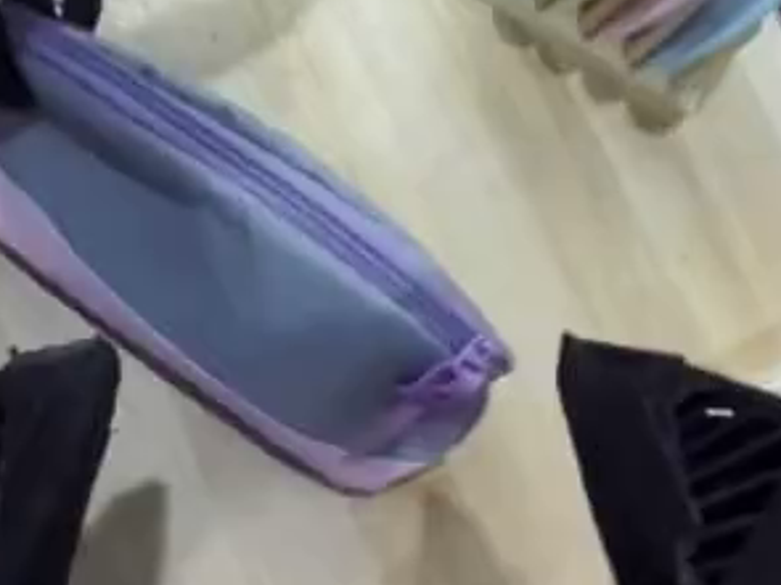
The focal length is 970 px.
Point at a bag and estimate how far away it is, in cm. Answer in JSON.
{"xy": [168, 213], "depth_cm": 31.4}
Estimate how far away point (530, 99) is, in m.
0.446
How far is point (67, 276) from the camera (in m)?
0.348
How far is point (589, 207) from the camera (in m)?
0.437
